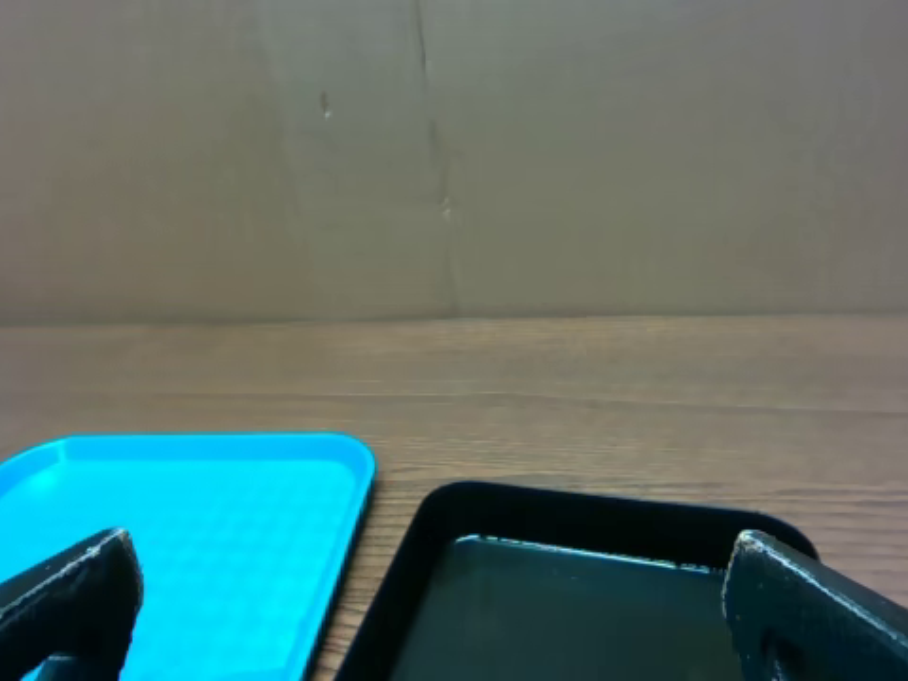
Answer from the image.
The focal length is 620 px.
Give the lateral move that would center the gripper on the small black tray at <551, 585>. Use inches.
Right 2.4 in.
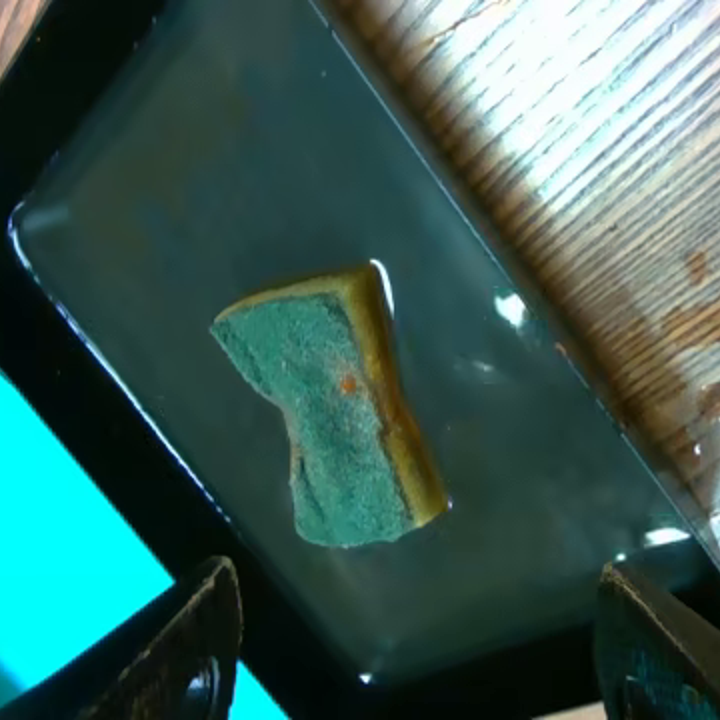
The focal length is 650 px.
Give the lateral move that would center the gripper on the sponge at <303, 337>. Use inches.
Left 1.5 in.
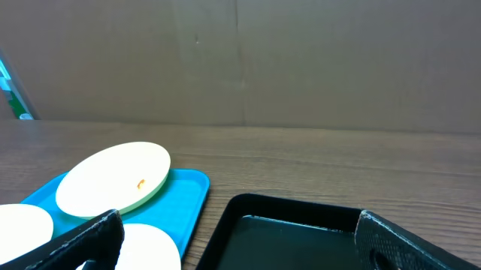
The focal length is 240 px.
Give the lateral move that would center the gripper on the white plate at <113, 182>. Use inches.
Left 8.9 in.
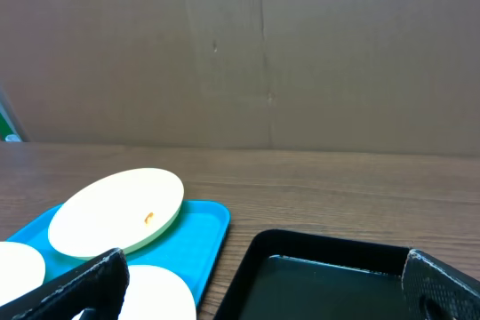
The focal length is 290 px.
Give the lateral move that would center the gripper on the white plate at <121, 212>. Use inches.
Left 8.7 in.
